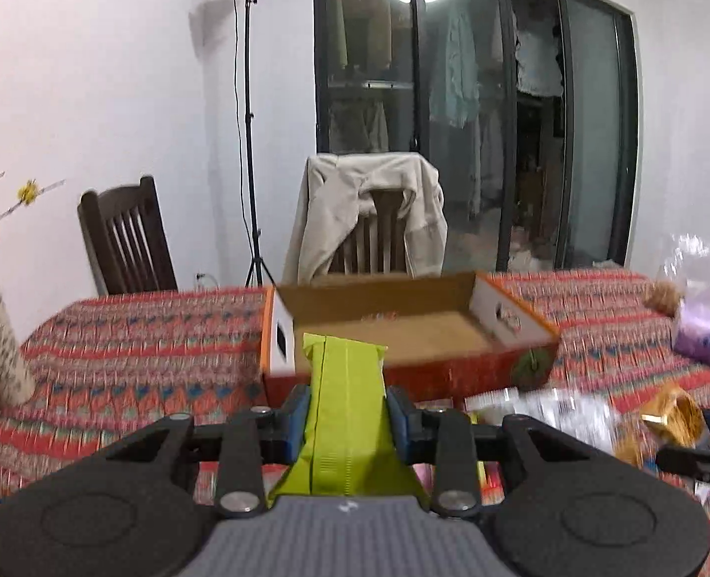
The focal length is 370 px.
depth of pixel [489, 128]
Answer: Maybe 212.1 centimeters.
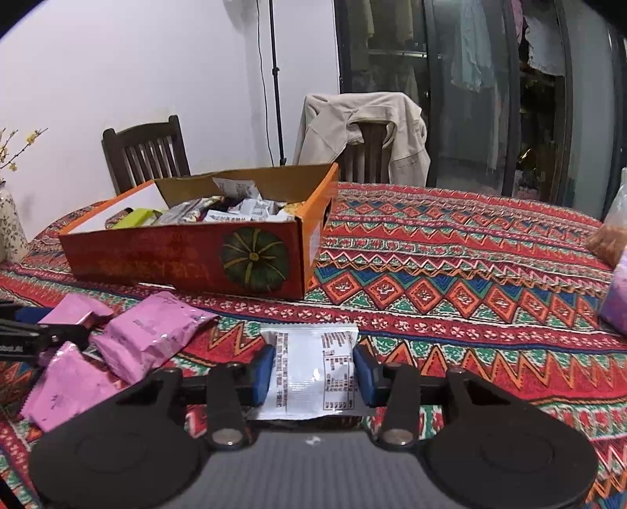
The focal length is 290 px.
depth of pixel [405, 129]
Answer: Maybe 94.8 centimeters.
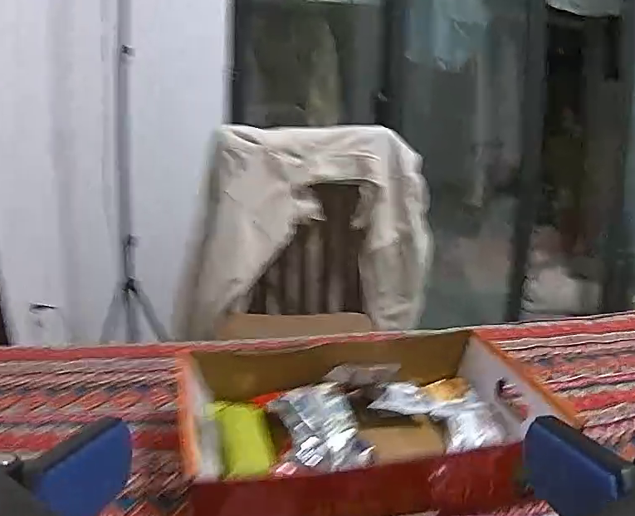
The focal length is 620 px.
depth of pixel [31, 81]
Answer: Maybe 156.9 centimeters.
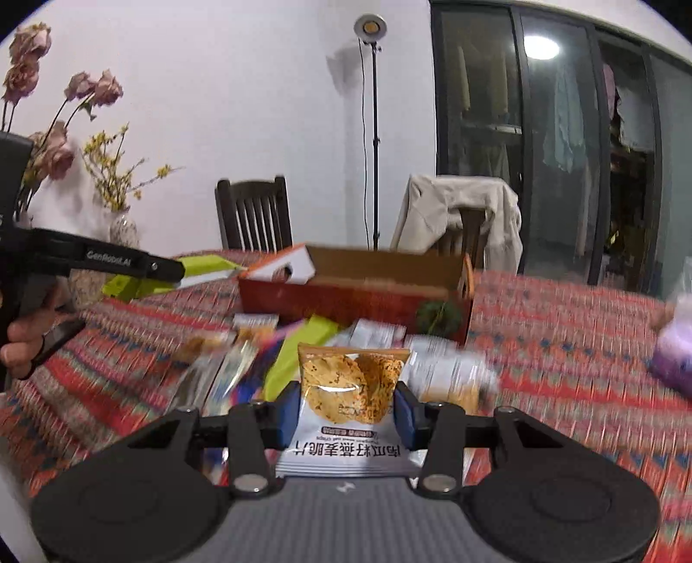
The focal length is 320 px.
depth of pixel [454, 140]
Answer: Maybe 174.5 centimeters.
